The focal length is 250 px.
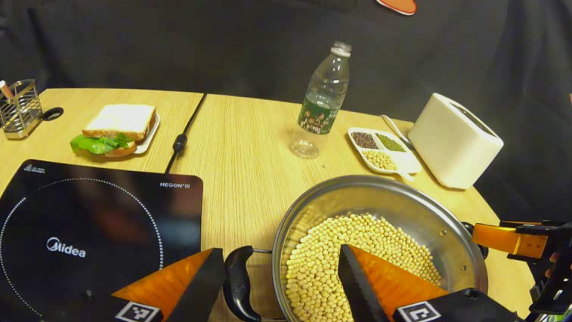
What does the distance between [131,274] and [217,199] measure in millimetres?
171

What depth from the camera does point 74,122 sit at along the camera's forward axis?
0.329 metres

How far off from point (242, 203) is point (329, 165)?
0.196 metres

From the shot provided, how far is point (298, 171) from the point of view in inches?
16.08

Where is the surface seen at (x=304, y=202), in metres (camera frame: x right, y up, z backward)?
(0.019, -0.048, -0.241)

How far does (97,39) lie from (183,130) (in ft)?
1.198

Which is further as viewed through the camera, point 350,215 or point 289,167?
point 289,167

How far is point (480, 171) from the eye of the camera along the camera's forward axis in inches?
17.23

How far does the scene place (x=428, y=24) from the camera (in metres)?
0.548

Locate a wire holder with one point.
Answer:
[18,109]

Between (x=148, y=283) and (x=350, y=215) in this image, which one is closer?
(x=148, y=283)

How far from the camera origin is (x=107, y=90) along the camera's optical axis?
1.465 ft

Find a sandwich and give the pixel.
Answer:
[120, 128]

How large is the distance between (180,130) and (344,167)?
1.036ft

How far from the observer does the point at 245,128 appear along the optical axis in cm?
47.0

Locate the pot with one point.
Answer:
[381,193]

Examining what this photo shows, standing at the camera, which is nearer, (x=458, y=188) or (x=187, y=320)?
(x=187, y=320)

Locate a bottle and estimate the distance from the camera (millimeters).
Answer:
[325, 98], 376 millimeters

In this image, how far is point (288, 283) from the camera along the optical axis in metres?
0.211

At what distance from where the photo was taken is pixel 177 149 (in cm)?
34.1

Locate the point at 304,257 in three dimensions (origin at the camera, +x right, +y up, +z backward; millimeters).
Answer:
(21, -119, -243)

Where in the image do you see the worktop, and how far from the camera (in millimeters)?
(248, 147), 424 millimeters

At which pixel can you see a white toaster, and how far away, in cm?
(454, 140), 44.6 cm
